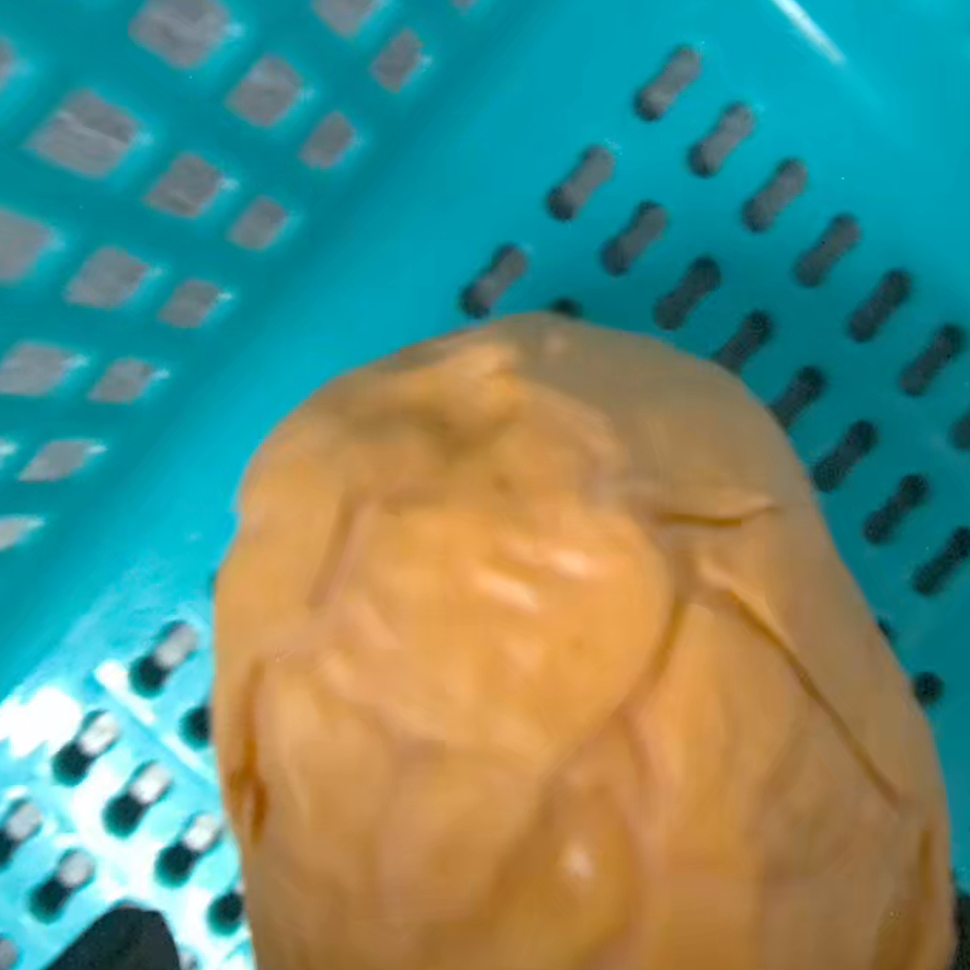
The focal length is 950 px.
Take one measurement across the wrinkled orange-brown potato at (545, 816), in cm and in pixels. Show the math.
Real size ≈ 5.9 cm
Opposite edges: (244, 875), (930, 742)
Size in pixels = sqrt((930 - 244)^2 + (875 - 742)^2) = 699 px
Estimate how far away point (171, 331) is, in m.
0.109
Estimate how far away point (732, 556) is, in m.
0.079
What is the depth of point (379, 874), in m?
0.073
